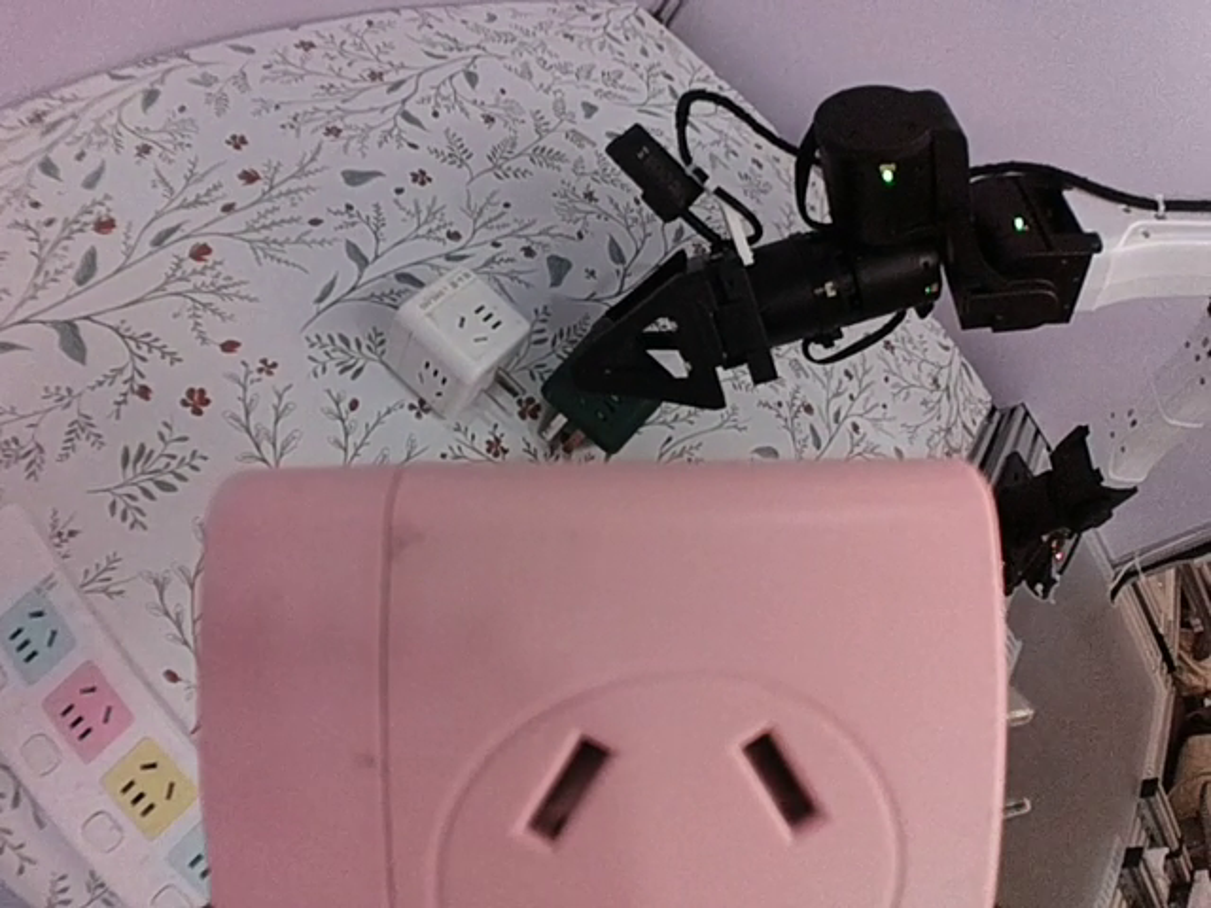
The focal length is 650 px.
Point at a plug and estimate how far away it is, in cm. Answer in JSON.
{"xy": [456, 331], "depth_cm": 32.7}
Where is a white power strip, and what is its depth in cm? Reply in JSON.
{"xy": [89, 738], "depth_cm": 19.4}
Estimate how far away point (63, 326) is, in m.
0.279
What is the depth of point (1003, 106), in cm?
57.1
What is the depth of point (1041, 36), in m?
0.496
